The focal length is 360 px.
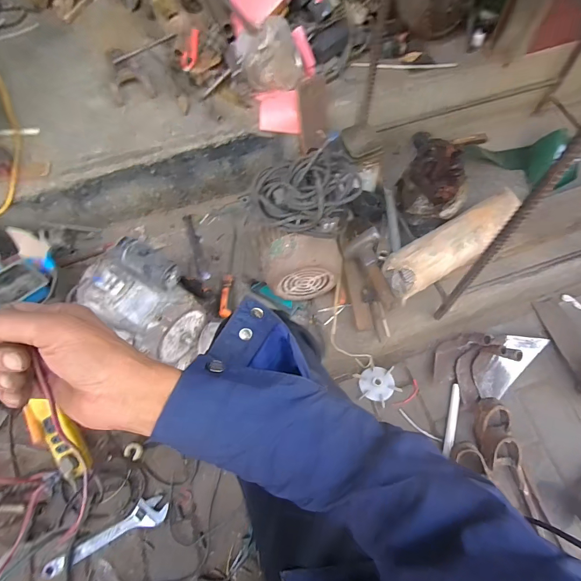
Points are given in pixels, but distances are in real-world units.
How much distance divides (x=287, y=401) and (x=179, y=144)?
779 mm

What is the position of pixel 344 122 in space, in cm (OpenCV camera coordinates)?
(14.1, -42.1, 96.0)

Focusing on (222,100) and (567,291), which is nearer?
(222,100)

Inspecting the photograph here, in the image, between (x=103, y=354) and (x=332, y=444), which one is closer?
(x=103, y=354)

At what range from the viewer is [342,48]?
977 millimetres

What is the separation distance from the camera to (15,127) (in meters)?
0.93

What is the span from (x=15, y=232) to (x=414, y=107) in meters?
1.06

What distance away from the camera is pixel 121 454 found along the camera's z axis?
880mm

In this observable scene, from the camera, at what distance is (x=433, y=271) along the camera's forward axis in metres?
0.75

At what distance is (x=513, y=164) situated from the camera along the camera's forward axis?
1054 millimetres

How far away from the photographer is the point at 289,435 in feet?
0.94

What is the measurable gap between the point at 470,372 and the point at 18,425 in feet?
3.65

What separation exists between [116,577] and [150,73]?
1.23 meters

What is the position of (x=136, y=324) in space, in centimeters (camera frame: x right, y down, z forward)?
(-29.3, 7.0, 68.8)

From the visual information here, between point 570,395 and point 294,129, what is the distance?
1.03 metres

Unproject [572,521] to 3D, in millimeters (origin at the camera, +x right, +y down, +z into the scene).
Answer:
(692, 567, 809)

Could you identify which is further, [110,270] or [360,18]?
[360,18]

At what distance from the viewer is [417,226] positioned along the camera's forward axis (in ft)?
3.01

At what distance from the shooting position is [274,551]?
38.4 centimetres

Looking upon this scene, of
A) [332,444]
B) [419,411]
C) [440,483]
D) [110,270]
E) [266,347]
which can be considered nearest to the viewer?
[440,483]

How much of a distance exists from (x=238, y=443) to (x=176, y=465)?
712mm

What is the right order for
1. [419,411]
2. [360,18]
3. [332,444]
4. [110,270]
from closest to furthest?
[332,444], [110,270], [419,411], [360,18]

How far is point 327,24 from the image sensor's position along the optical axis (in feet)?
3.15
